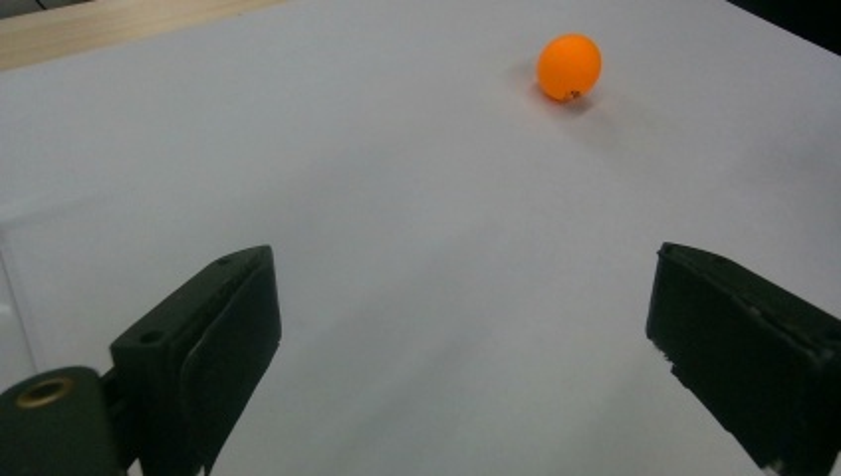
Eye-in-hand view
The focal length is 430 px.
Question: I'm curious how wide the small orange plastic ball is. Reply in plain English.
Answer: 4.0 cm, roughly.

Question: For this image, determine the depth of the small orange plastic ball. Reply in plain English.
Answer: Estimated at 26.4 cm.

